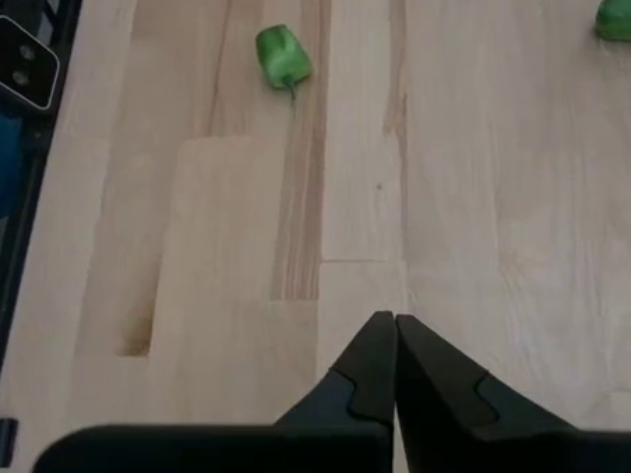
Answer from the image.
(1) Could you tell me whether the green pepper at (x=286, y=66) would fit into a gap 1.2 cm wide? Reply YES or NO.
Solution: NO
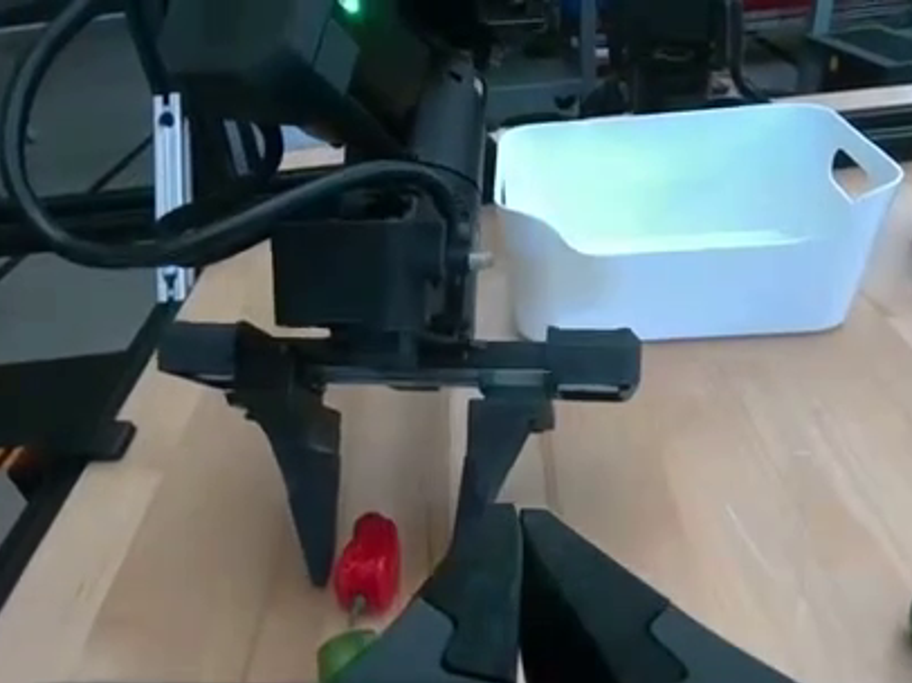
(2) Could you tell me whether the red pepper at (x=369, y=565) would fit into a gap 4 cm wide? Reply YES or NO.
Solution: YES
